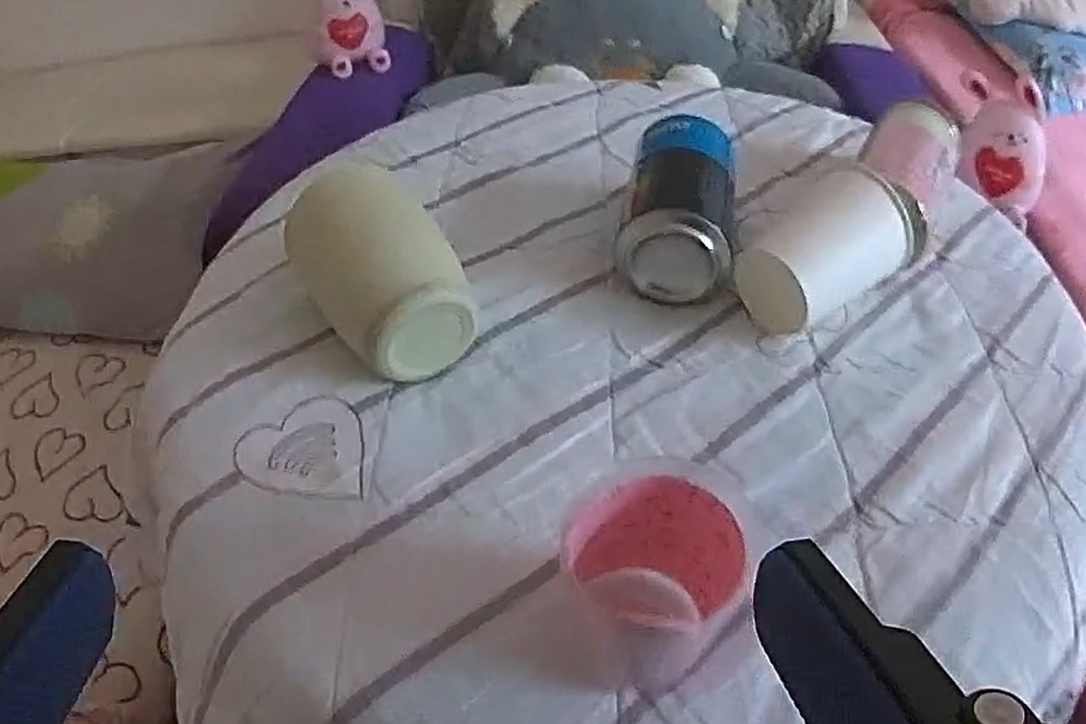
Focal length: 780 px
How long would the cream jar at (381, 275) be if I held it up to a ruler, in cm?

12.8 cm

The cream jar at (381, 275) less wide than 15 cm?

yes

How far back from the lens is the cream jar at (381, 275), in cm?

36.6 cm

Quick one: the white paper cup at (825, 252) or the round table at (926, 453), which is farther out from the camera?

the white paper cup

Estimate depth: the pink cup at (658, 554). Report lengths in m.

0.232 m

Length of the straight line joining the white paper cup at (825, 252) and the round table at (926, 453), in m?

0.113 m

